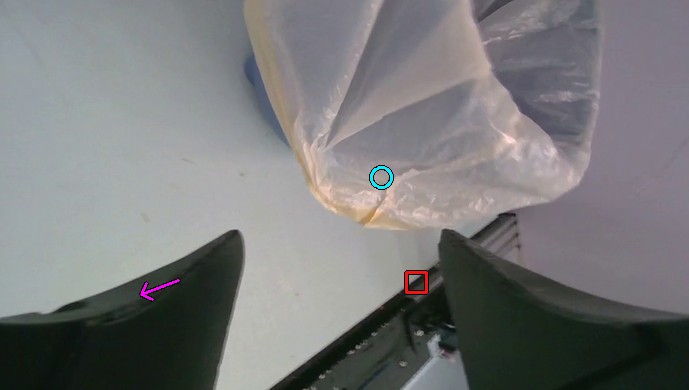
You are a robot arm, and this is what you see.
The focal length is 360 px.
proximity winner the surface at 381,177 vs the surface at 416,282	surface at 381,177
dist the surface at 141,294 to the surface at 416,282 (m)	0.546
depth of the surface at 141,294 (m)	0.082
